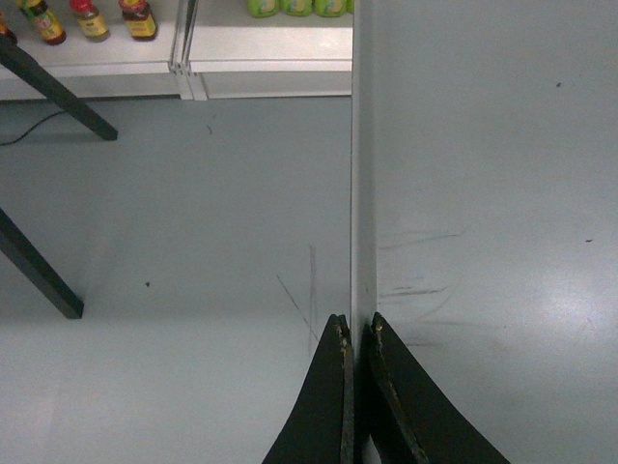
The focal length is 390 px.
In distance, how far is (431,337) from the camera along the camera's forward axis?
4.24 inches

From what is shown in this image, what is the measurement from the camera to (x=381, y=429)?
0.08 m

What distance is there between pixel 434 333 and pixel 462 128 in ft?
0.23

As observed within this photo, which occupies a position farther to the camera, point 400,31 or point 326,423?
point 400,31

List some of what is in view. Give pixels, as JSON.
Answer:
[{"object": "grey floor", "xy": [175, 222]}]

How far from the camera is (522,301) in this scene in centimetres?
11.0

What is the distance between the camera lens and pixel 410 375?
0.07 m

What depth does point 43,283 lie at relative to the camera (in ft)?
2.73

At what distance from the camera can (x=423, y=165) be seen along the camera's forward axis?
0.416ft

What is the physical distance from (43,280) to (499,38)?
95.4 cm

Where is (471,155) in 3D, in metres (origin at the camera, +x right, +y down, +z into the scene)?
(0.050, -0.028, 0.128)

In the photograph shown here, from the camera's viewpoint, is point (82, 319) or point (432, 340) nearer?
point (432, 340)

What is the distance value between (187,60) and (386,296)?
3.748ft

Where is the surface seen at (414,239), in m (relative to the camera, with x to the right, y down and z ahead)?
(0.028, 0.000, 0.117)

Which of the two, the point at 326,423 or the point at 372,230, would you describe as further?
the point at 372,230

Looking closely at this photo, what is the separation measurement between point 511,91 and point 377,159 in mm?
56

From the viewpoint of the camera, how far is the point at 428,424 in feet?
0.21

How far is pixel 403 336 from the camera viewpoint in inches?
4.32
